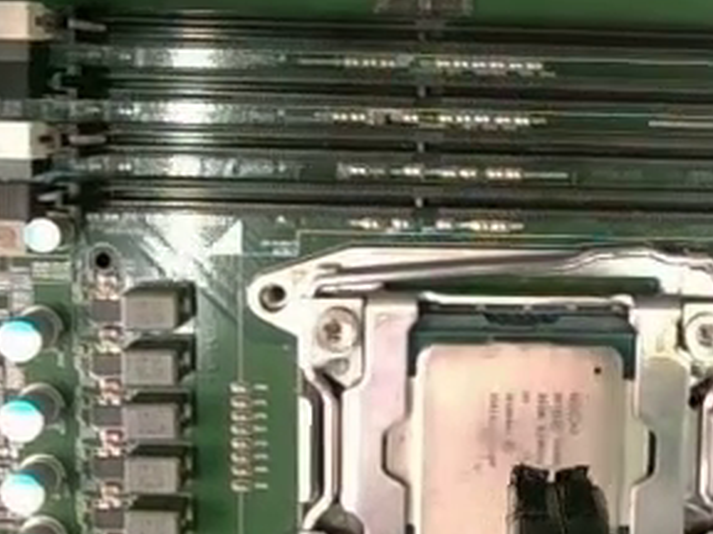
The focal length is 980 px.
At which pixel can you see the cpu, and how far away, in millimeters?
(523, 416), 185 millimeters

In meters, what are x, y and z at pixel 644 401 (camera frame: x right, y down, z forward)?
(0.055, 0.026, 0.182)

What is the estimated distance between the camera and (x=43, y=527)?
0.670 ft

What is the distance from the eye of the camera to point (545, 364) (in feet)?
0.600

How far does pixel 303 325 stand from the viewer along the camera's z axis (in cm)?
19.2

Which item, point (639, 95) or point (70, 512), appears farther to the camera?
point (70, 512)

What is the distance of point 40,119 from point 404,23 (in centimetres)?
6.6

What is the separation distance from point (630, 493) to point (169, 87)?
11.6 cm

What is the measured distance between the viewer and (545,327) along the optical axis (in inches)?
7.26

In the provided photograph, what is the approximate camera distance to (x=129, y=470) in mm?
196

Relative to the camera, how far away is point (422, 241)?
189 millimetres

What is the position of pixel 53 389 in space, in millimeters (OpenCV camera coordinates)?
(-57, 23, 202)

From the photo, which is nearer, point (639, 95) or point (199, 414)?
point (639, 95)

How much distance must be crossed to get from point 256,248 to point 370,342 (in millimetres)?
29

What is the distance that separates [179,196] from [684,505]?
4.48 inches

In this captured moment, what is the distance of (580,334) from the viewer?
18.3 cm

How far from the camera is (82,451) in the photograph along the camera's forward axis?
0.203 m
